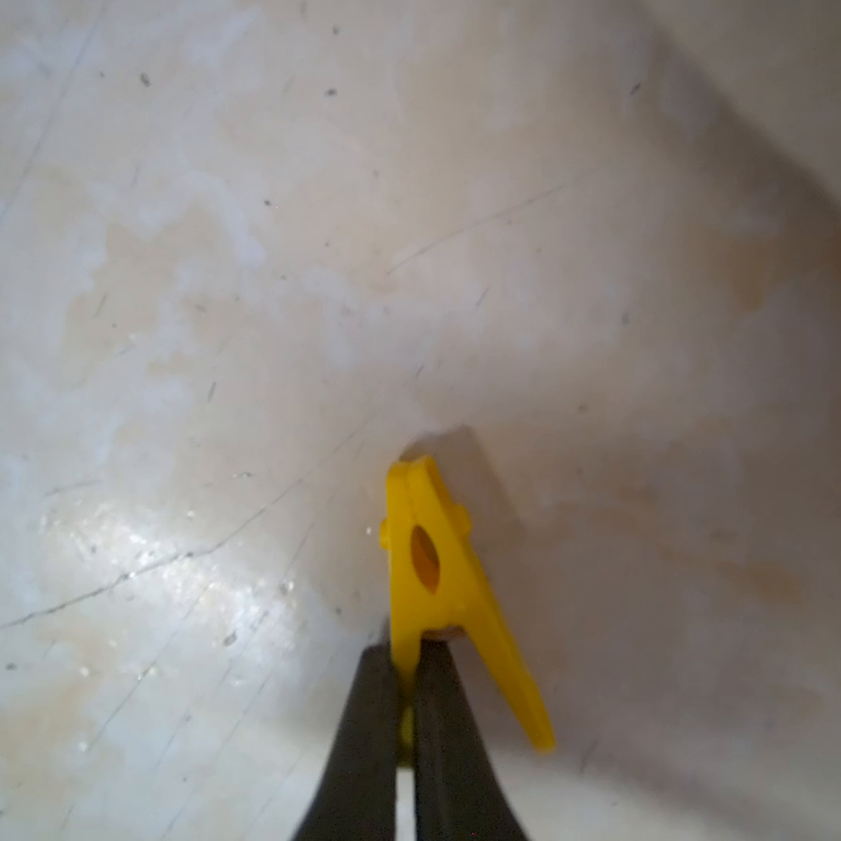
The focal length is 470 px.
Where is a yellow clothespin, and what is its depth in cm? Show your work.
Location: (432, 561)
Edge pixels: (391, 639), (494, 598)
Size in pixels = √((494 - 391)² + (639 - 598)²) = 111 px
Physical size ≈ 2.0 cm
Distance from the camera = focal length · physical size / size in pixels = 470 · 2.0 / 111 = 8.5 cm
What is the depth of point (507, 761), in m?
0.099
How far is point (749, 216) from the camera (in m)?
0.086
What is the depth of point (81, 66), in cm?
8.8
